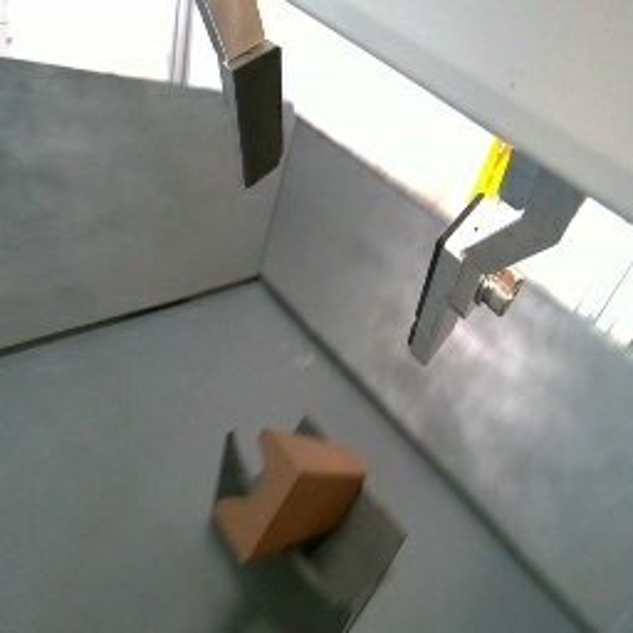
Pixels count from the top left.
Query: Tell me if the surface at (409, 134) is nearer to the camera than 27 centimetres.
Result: No
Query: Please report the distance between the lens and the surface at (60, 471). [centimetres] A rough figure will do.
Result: 30 centimetres
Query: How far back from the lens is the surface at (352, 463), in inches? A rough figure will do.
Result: 12 inches
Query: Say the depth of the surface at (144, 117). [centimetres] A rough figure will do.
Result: 46 centimetres
